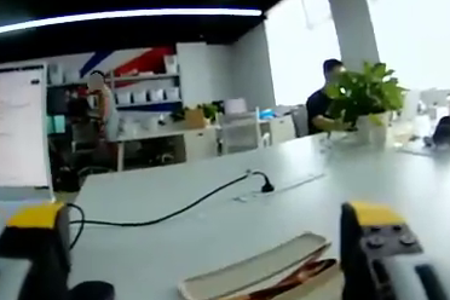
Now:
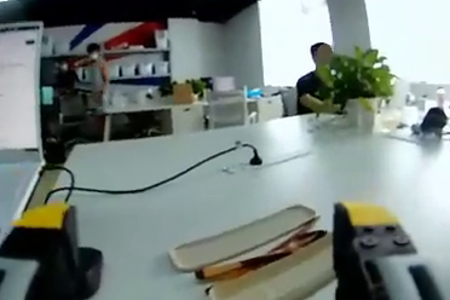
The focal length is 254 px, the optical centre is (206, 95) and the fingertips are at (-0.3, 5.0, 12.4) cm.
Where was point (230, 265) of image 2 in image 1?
[239, 297]
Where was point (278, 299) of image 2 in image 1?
out of view
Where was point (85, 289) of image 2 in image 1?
out of view
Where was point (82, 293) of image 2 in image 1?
out of view
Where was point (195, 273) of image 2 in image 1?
out of view
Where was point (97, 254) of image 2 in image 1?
[109, 288]
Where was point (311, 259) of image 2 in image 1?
[319, 289]
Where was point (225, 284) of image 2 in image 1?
out of view
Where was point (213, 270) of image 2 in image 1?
out of view
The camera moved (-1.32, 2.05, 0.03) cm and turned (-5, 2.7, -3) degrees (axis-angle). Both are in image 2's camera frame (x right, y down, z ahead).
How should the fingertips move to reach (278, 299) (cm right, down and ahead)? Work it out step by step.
Same point in image 1: out of view, so can't triangulate
Depth by eye ≈ 19.5 cm
Right of the camera ≈ 7.6 cm
Down from the camera ≈ 21.6 cm
Offset = (right, down, depth) - fingertips = (7.6, 21.6, 19.5) - (-0.3, 5.0, 12.4) = (7.9, 16.6, 7.1) cm
Between the fingers? no
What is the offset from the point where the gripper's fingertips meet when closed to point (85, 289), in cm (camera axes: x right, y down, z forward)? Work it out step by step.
Same point in image 1: out of view, so can't triangulate
Depth by eye ≈ 19.6 cm
Right of the camera ≈ -13.6 cm
Down from the camera ≈ 21.7 cm
Offset = (right, down, depth) - fingertips = (-13.6, 21.7, 19.6) - (-0.3, 5.0, 12.4) = (-13.3, 16.7, 7.2) cm
Between the fingers? no
